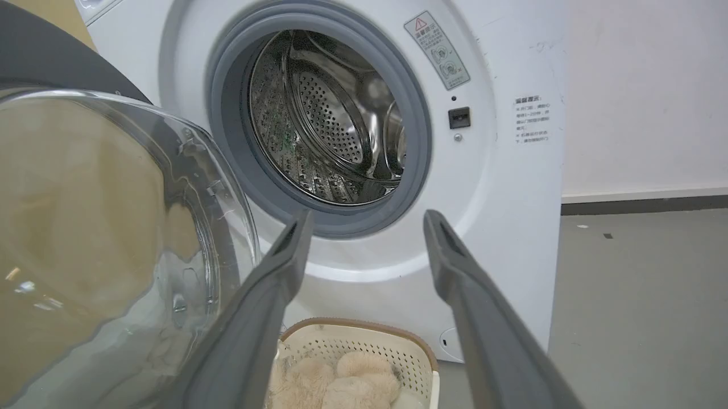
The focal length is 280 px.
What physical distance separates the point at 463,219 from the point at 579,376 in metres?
0.388

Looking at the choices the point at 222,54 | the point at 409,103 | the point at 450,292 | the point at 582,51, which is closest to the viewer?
the point at 450,292

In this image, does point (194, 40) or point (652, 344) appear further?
point (652, 344)

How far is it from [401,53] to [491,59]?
9.1cm

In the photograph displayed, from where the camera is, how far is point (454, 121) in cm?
31.3

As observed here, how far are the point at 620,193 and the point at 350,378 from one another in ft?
2.717

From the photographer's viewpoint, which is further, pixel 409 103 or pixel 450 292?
pixel 409 103

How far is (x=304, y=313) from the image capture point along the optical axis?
598mm

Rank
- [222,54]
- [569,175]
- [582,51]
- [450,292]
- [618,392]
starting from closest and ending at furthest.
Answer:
[450,292] → [222,54] → [618,392] → [582,51] → [569,175]

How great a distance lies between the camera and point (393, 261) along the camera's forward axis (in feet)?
1.484

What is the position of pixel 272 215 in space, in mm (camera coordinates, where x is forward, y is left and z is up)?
(494, 158, -23)

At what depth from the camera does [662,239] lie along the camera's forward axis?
0.649 meters

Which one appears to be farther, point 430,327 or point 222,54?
point 430,327

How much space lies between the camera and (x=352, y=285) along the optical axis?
492 mm

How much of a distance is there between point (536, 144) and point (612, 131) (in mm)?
599

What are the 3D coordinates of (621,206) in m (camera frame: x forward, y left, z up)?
(0.741, -0.715, -0.012)

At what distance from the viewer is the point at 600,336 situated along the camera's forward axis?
513 mm

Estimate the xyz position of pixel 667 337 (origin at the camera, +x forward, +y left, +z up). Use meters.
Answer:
(0.470, -0.557, -0.246)

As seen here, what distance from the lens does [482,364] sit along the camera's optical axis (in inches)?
2.39

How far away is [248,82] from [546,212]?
444mm

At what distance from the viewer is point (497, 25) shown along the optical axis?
0.791 ft

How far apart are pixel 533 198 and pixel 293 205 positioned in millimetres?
374

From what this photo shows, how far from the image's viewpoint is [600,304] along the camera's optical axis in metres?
0.565
